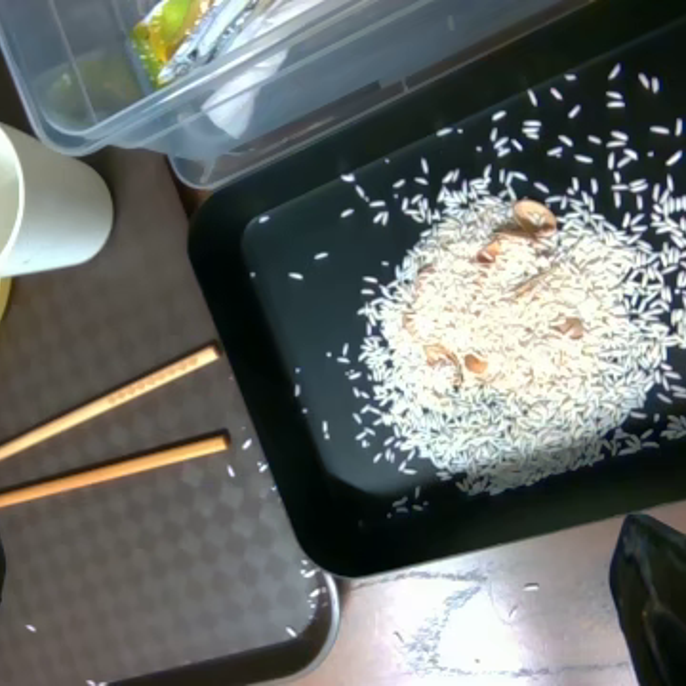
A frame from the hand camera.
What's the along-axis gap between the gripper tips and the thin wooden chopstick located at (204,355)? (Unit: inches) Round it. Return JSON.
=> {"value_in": 9}
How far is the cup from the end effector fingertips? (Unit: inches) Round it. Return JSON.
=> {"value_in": 9}
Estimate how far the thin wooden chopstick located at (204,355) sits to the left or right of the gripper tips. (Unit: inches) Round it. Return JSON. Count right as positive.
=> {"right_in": -2}
